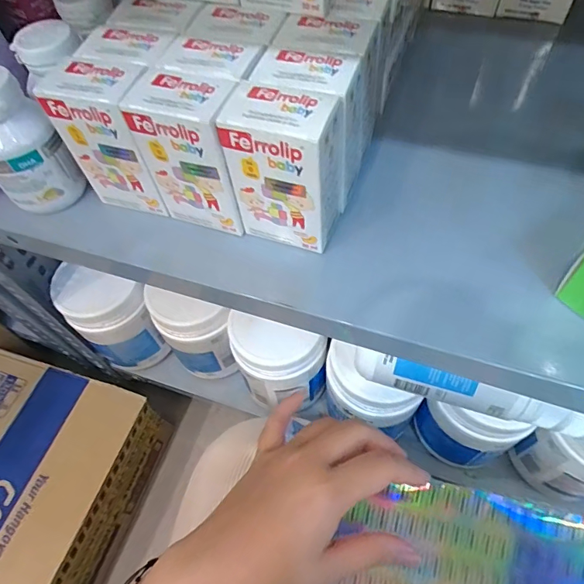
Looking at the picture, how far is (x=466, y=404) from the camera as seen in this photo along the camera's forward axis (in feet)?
1.083

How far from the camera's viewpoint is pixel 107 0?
1.093ft

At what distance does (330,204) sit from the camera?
271 mm

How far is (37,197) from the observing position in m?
0.310

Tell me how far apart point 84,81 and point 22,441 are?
462 mm

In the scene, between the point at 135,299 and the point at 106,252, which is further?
the point at 135,299

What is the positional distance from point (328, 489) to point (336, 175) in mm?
181

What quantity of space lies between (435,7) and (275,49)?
10.94 inches

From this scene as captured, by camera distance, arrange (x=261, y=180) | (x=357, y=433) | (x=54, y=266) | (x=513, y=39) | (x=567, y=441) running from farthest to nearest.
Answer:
1. (x=54, y=266)
2. (x=513, y=39)
3. (x=567, y=441)
4. (x=357, y=433)
5. (x=261, y=180)

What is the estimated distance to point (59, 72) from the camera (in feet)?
0.860

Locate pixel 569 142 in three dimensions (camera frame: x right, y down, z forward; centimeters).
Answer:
(20.9, -11.2, 33.3)

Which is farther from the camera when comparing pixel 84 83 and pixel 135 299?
pixel 135 299

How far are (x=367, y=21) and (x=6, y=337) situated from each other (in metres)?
0.598

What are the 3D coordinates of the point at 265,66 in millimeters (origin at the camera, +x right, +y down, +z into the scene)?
(-15, -127, 249)

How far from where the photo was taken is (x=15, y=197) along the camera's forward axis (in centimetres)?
31.7

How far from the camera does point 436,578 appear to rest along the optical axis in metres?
0.353

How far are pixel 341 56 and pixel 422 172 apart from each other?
4.50 inches

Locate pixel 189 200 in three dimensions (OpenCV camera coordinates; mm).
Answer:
(-67, -59, 287)

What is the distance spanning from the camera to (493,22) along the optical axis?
1.418 feet

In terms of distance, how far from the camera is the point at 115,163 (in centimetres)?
28.3

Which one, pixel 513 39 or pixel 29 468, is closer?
pixel 513 39

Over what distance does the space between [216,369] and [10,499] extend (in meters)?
0.270

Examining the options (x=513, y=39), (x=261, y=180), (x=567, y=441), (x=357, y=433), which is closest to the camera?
(x=261, y=180)
